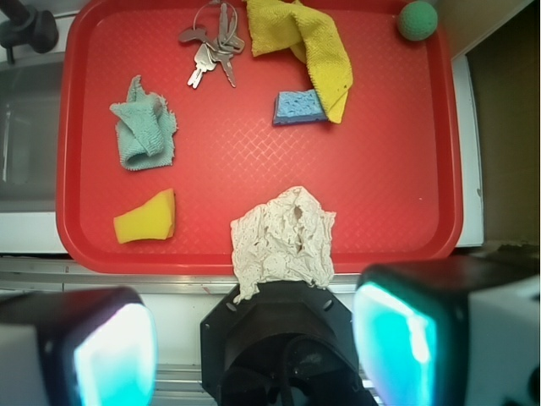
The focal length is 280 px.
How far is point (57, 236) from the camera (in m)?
0.300
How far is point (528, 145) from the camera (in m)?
0.261
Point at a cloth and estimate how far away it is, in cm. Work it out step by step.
Pixel: (144, 127)
Edge pixels: (116, 128), (174, 116)
Apparent size = sqrt((174 - 116)^2 + (128 - 116)^2) = 59 px
Actual size ≈ 6.1 cm
Depth = focal length * actual size / apparent size = 280 * 6.1 / 59 = 28.9 cm
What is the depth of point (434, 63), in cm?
30.4
